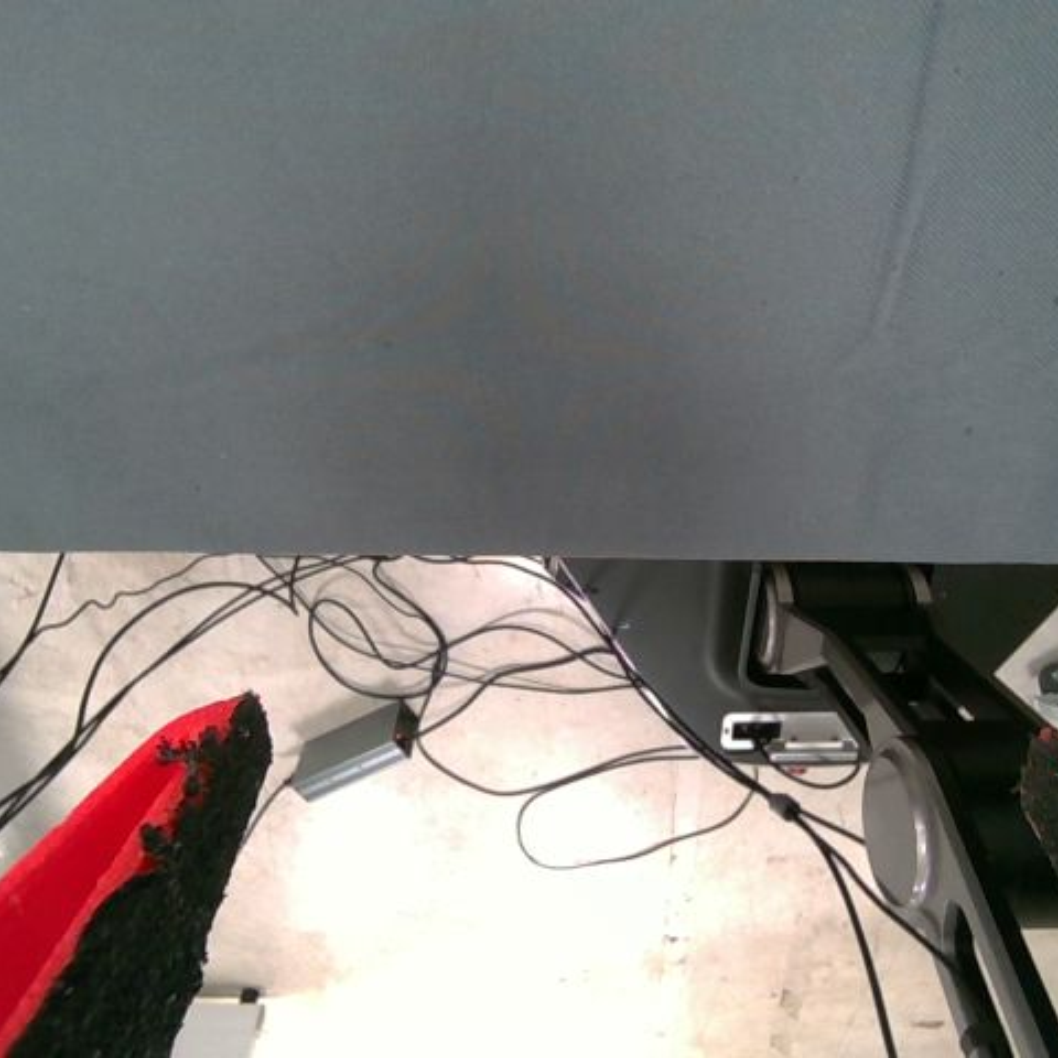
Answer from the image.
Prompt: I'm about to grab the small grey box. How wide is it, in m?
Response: 0.09m

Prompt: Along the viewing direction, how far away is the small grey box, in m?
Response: 1.45m

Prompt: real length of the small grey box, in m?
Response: 0.24m

